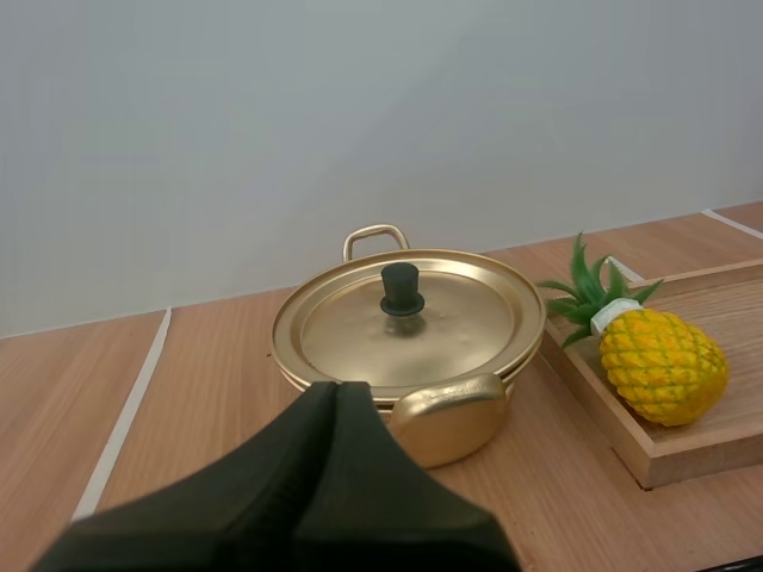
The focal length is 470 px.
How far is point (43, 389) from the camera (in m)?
0.389
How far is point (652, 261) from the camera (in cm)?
45.7
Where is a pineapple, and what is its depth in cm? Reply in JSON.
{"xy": [665, 368], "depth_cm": 24.4}
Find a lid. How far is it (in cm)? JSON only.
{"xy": [441, 316], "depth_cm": 28.4}
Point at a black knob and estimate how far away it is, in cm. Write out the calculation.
Location: (401, 300)
Edge pixels: (402, 262), (402, 316)
Size in pixels = 316 - 262 = 54 px
Real size ~ 3.3 cm
Distance = focal length * real size / size in pixels = 470 * 3.3 / 54 = 28.7 cm
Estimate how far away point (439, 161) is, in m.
0.463
